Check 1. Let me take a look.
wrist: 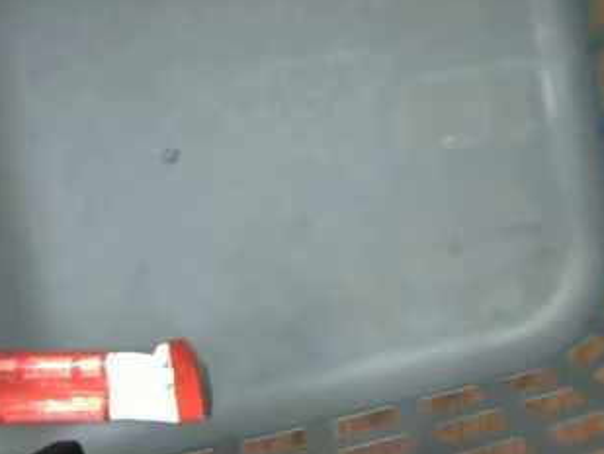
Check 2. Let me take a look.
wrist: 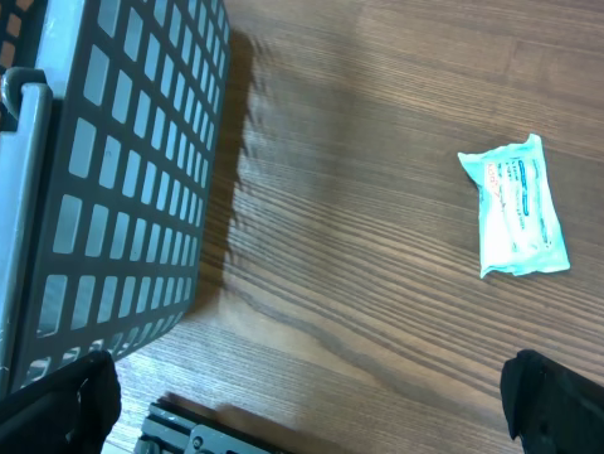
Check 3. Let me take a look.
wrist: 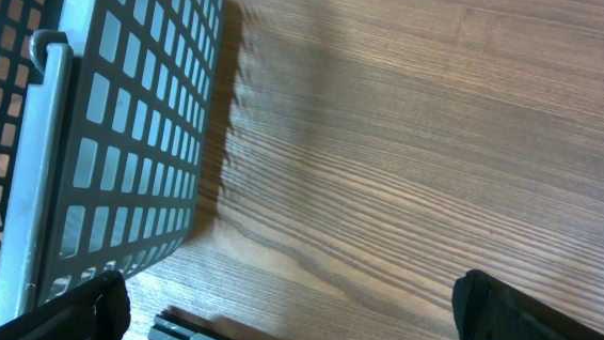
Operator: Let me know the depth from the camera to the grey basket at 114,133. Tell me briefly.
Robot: The grey basket at 114,133 sits about 20.5cm away.
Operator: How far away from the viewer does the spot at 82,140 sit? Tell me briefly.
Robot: About 17.5cm from the camera.
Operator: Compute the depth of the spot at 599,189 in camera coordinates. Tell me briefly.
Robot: 37.6cm, roughly.
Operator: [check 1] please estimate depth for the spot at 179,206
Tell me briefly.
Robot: 26.3cm from the camera.
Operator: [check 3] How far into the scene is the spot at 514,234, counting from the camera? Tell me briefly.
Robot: Around 37.9cm.
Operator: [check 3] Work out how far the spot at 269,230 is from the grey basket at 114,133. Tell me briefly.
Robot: roughly 23.3cm
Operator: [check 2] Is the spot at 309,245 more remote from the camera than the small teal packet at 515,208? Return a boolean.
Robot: True
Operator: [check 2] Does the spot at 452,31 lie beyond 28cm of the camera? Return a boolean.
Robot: True
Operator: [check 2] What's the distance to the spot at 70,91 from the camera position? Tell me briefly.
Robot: That's 17.4cm.
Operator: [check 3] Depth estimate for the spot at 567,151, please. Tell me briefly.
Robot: 38.5cm, roughly.
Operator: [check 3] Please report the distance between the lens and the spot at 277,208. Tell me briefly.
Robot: The depth is 40.8cm.
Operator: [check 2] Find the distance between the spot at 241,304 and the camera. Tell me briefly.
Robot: Somewhere near 41.3cm.
